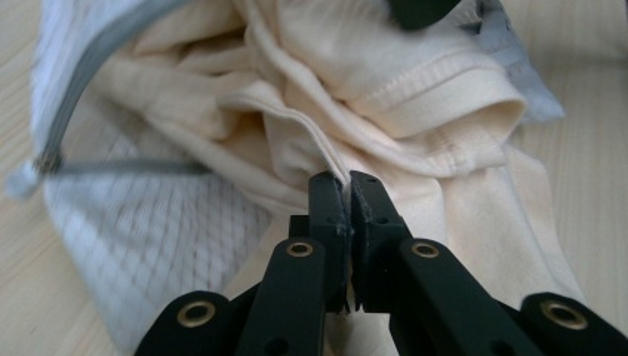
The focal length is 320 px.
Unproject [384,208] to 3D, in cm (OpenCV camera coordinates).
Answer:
(1.8, 0.8, 8.4)

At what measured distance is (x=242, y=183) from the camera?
14.0 cm

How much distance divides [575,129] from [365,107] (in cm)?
16.1

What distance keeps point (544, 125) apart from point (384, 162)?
135 millimetres

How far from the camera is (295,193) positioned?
13.2 centimetres

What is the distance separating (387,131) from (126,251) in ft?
0.354

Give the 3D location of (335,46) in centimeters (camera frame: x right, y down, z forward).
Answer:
(0.8, -5.1, 12.5)

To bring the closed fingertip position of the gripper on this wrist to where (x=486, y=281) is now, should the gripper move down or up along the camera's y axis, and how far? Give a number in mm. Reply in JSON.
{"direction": "down", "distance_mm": 35}

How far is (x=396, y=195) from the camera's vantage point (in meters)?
0.124

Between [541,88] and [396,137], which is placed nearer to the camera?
[396,137]

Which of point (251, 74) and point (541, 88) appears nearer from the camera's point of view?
point (251, 74)

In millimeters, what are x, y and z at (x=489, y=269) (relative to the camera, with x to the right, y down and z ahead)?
(74, 38, 135)

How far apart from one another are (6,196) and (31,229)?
0.069ft

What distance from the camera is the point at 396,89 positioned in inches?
4.88

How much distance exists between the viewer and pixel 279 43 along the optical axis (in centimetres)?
12.0

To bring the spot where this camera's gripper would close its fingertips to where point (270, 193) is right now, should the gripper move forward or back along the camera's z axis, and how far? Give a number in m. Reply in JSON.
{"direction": "forward", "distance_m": 0.022}

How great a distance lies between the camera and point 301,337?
4.8cm

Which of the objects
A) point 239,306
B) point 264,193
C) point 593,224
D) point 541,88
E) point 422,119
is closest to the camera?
point 239,306

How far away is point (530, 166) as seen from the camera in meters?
0.175

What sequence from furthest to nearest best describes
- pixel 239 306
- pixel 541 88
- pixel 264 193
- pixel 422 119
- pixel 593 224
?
1. pixel 541 88
2. pixel 593 224
3. pixel 264 193
4. pixel 422 119
5. pixel 239 306

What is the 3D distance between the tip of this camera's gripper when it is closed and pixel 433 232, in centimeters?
3.9

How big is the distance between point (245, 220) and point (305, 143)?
46 mm

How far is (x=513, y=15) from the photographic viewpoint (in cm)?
24.1

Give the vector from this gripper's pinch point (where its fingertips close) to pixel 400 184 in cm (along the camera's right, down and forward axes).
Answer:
(2.5, -0.5, 1.4)

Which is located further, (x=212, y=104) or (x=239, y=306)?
(x=212, y=104)

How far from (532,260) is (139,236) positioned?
162 millimetres

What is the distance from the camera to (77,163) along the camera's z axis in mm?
144
